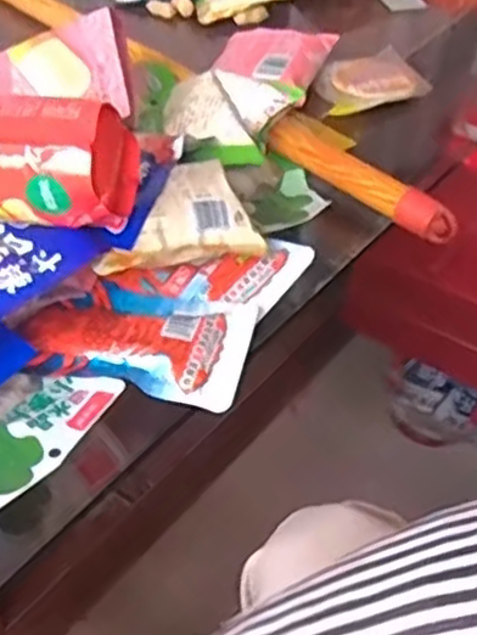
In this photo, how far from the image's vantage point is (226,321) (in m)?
0.514

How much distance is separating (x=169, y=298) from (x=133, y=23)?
0.489m

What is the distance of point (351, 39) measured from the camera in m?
0.977

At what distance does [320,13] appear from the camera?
3.146 feet

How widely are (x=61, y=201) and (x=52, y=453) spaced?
140mm

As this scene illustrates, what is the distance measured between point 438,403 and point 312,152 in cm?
52.8

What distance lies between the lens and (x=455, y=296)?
36.44 inches

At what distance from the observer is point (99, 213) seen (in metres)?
0.463

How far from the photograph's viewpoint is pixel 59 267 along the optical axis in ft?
1.533

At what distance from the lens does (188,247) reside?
0.512 metres

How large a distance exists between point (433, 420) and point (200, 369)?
692mm

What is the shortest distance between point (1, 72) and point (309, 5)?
1.455ft

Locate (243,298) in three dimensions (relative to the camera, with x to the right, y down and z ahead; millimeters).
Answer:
(2, -9, 535)

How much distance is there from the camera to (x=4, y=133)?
440 mm

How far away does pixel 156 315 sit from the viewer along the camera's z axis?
0.516 meters

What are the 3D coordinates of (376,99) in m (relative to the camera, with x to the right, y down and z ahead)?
(0.121, -0.187, 0.766)

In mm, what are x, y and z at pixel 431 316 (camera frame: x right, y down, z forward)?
(222, 7, 944)
